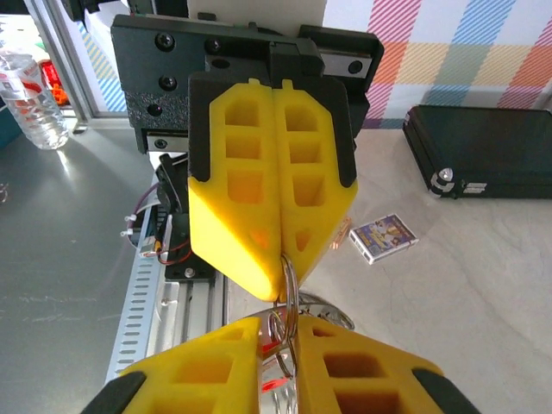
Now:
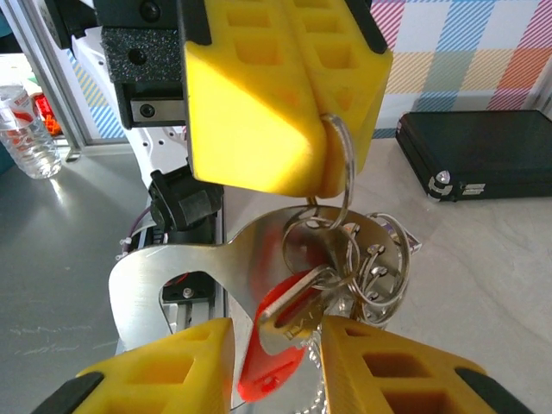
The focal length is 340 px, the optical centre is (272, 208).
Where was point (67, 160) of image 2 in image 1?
[74, 132]
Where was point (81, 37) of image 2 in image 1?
[94, 12]
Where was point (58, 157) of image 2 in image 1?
[65, 128]
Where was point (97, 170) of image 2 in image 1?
[103, 144]
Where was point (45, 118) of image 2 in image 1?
[52, 87]
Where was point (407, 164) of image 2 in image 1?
[412, 157]
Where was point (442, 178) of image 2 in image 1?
[445, 176]
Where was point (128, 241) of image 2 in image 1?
[133, 218]
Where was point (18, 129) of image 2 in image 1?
[27, 100]
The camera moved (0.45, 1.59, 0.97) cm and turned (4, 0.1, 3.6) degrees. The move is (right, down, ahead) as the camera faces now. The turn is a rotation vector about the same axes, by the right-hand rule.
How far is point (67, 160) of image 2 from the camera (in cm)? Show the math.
Match in image 1: (74, 132)
Lens distortion: small
Without the rotation = (74, 132) rotated by (-4, -0.1, -3.6) degrees = (72, 169)
Shift in y = 169 − 160 = 9 px, too small to triangulate
Estimated depth ≈ 67.2 cm
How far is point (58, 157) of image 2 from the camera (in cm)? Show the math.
Match in image 1: (65, 128)
Lens distortion: small
Without the rotation = (65, 128) rotated by (-4, -0.1, -3.6) degrees = (63, 166)
Shift in y = 166 − 157 = 9 px, too small to triangulate
Estimated depth ≈ 64.9 cm
